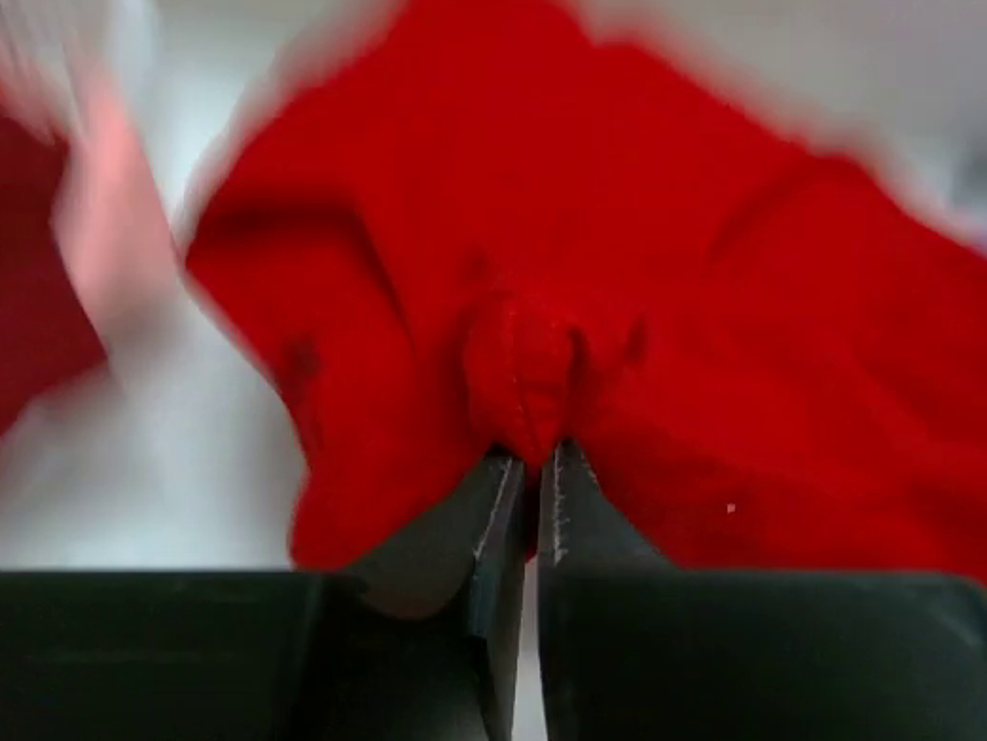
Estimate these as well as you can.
the red cloth at pixel x=36, y=342 lateral side	Left
